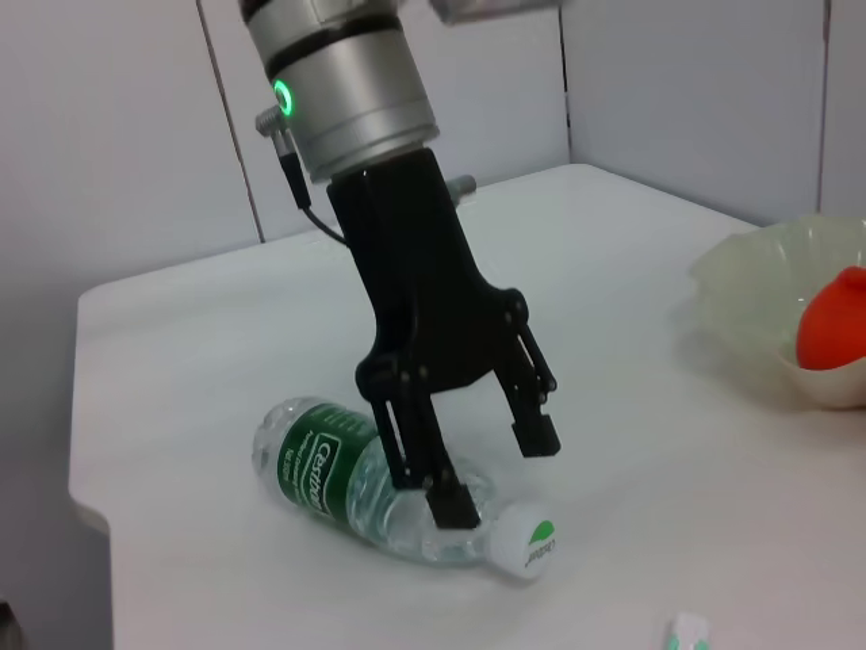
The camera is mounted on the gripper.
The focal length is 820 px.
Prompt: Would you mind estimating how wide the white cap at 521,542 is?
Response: 32 mm

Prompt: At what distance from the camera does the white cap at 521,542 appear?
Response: 378 mm

